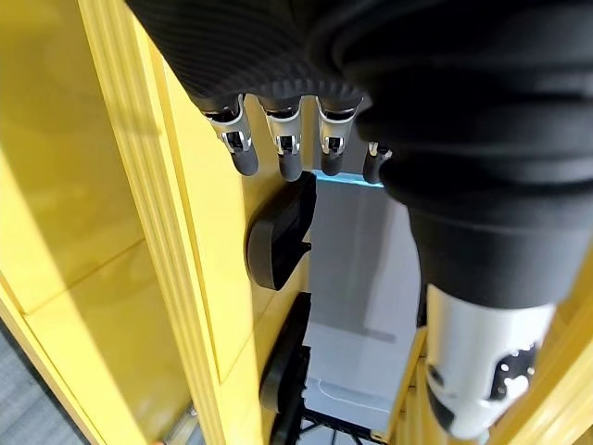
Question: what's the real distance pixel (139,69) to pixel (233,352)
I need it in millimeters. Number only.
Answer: 337

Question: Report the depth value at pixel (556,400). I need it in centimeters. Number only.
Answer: 21.5

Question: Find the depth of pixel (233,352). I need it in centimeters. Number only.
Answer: 39.4

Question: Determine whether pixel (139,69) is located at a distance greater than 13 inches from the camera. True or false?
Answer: false

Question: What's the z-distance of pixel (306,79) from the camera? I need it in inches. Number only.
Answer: 3.3

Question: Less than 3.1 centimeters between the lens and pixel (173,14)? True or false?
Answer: false

